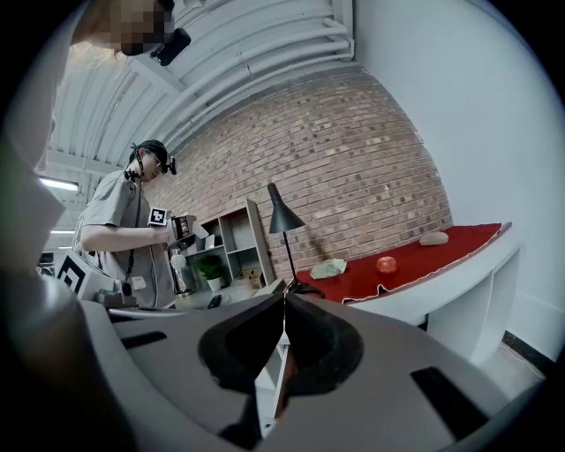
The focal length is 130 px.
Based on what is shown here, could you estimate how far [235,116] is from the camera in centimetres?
110.5

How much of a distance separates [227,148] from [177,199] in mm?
832

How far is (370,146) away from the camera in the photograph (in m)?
0.781

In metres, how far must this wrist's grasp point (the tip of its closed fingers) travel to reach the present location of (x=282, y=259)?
0.844

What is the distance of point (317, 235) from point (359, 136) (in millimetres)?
807

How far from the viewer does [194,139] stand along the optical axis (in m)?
1.256

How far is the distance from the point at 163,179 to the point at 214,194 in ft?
3.612

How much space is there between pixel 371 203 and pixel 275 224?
0.690m

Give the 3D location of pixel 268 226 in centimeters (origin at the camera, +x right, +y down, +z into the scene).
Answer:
(-11.0, 0.1, 96.2)

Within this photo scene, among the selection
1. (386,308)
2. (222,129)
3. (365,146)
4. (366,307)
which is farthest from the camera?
(222,129)

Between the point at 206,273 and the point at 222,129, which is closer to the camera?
the point at 206,273

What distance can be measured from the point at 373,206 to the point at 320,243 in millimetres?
438

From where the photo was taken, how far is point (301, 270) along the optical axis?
2.915ft

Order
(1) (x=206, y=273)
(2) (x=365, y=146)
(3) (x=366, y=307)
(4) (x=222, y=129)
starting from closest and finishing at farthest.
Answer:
(3) (x=366, y=307)
(2) (x=365, y=146)
(1) (x=206, y=273)
(4) (x=222, y=129)

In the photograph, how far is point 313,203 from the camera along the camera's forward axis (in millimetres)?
884

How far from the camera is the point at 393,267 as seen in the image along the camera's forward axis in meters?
0.397

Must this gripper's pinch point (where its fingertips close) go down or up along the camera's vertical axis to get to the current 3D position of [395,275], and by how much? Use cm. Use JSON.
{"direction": "down", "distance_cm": 12.5}

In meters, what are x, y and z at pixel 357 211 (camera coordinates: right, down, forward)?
(0.478, -0.098, 0.806)

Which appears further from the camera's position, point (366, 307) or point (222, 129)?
point (222, 129)

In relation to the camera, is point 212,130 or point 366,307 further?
point 212,130

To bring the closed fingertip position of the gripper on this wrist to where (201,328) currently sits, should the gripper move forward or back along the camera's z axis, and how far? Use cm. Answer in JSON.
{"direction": "back", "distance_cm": 6.0}

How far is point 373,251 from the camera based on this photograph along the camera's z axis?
766 mm

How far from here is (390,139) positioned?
2.410 ft

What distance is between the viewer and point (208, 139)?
1181 mm

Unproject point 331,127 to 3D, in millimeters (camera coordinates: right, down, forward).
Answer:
(365, -761, 856)

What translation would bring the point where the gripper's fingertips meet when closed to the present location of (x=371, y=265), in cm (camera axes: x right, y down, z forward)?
(44.0, 14.1, 47.3)

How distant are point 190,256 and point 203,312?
139.4cm
